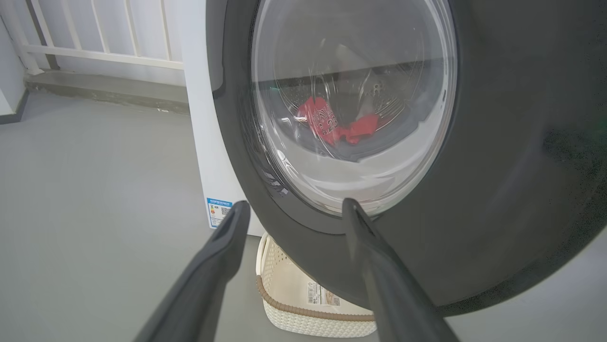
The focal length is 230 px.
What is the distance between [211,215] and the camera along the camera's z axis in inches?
23.30

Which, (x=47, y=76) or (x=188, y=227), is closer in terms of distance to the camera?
(x=188, y=227)

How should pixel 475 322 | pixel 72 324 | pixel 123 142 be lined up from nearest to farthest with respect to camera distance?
pixel 72 324, pixel 475 322, pixel 123 142

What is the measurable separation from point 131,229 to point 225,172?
295mm

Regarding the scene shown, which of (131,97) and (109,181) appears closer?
(109,181)

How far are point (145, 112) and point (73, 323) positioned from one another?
90.6 centimetres

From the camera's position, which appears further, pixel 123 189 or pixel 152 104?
pixel 152 104

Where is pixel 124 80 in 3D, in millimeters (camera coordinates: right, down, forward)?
(-901, -505, 1128)

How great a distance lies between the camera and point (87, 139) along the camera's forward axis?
2.609 feet

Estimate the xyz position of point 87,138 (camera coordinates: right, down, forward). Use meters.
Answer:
(-0.772, -0.151, 0.798)

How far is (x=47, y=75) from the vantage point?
3.422ft

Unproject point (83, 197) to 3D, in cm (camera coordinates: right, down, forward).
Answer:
(-59.8, 4.3, 60.5)

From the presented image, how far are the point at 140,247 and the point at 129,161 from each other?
368 mm

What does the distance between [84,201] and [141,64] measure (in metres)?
0.810

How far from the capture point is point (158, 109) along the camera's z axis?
3.481ft

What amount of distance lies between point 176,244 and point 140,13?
1015mm

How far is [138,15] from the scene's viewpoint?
3.098 feet

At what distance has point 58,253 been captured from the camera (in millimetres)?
475

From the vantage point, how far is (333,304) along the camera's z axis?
0.533 metres

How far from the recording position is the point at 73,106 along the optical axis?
37.22 inches

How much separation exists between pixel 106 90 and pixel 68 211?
723 mm

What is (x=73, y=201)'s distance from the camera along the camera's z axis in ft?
1.932

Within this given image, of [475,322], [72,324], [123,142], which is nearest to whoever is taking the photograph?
[72,324]
